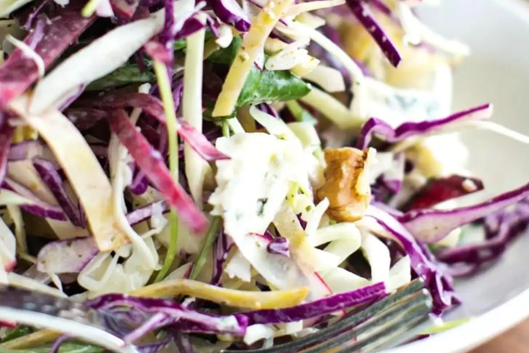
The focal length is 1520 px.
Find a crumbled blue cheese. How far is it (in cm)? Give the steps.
Location: (260, 196)
Edge pixels: (257, 133), (266, 282)
Apparent size = √((266 - 257)² + (282 - 133)²) = 149 px
Actual size ≈ 3.6 cm
Depth = focal length × actual size / apparent size = 1520 × 3.6 / 149 = 36.7 cm
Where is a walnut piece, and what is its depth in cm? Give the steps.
Location: (346, 183)
Edge pixels: (345, 220), (346, 148)
Apparent size = √((346 - 345)² + (220 - 148)²) = 72 px
Actual size ≈ 1.8 cm
Depth = focal length × actual size / apparent size = 1520 × 1.8 / 72 = 38.0 cm
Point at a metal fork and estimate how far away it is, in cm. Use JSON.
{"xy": [335, 335], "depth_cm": 35.8}
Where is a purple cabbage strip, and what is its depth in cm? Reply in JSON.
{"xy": [469, 214], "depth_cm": 40.2}
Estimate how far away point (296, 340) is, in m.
0.359
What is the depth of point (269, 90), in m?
0.385
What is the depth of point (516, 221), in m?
0.416
